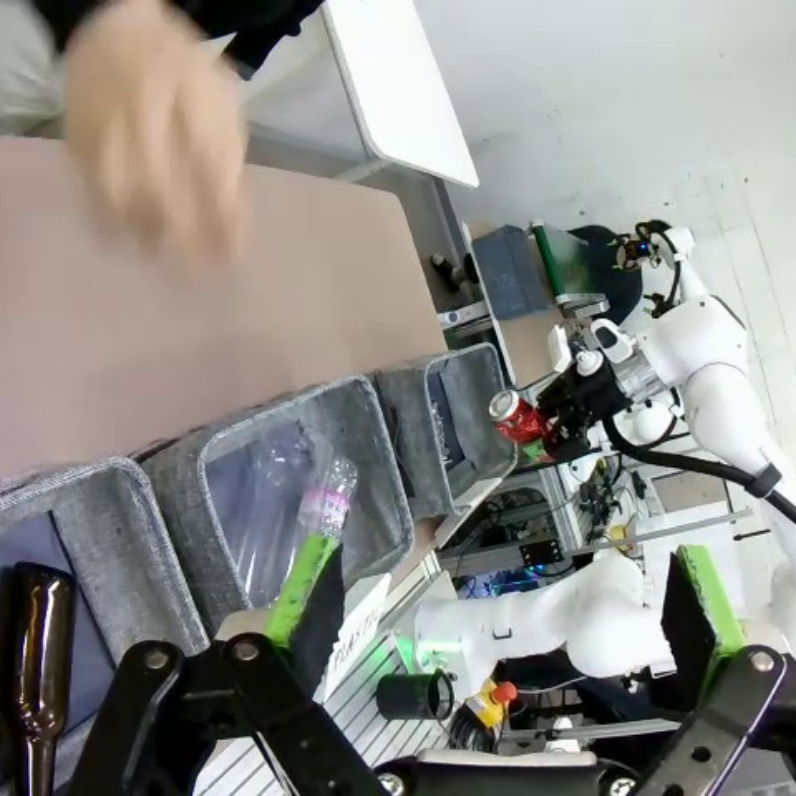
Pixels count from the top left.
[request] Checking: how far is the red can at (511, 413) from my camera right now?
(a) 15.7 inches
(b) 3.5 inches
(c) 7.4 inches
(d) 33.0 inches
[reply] d
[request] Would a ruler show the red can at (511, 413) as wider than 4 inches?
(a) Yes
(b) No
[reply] b
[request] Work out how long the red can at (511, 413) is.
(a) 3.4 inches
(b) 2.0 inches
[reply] a
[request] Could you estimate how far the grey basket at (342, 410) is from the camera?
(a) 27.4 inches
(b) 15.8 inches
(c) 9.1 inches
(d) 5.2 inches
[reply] a
